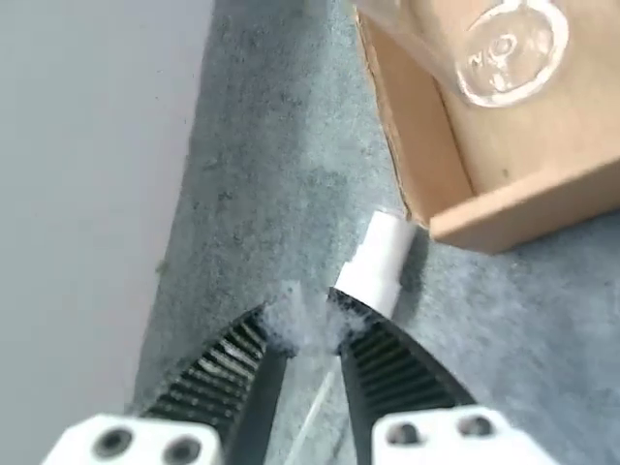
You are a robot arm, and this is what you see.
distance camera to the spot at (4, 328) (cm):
25.3
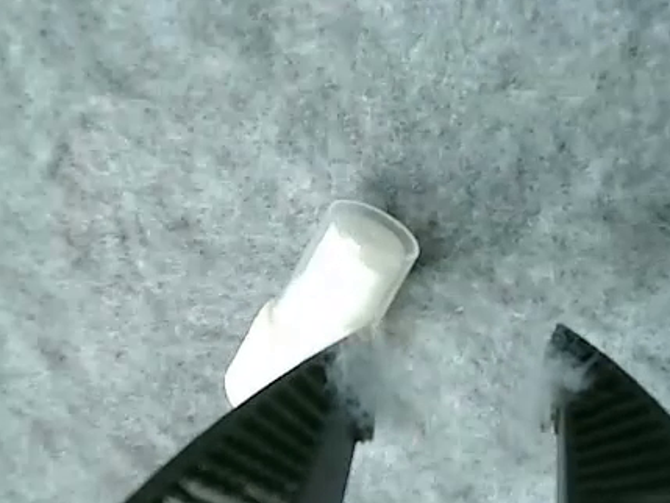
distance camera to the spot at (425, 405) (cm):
14.8
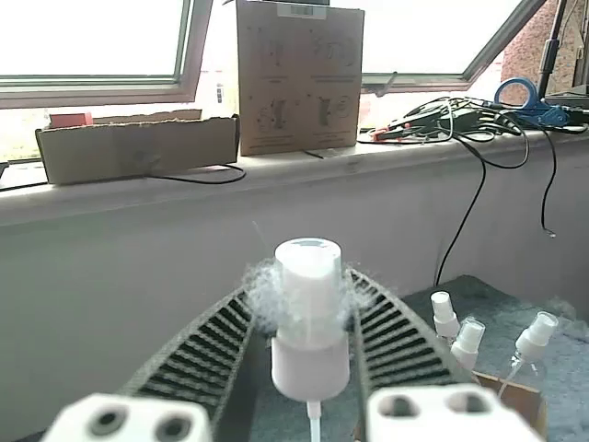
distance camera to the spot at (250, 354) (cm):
10.6
